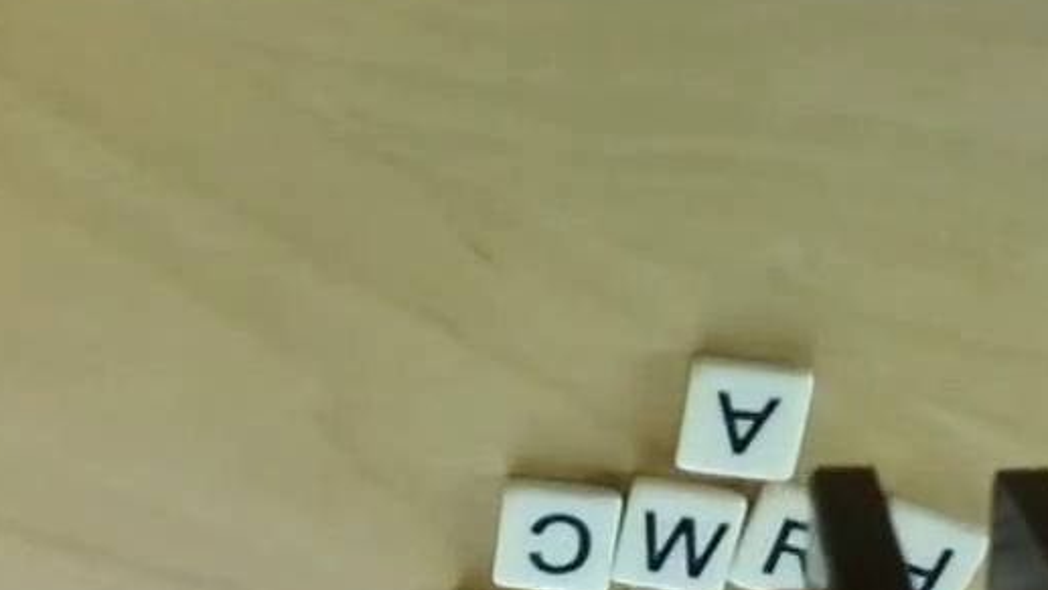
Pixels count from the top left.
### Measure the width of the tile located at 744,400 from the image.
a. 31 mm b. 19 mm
b. 19 mm

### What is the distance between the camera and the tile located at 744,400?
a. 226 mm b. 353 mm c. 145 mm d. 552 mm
a. 226 mm

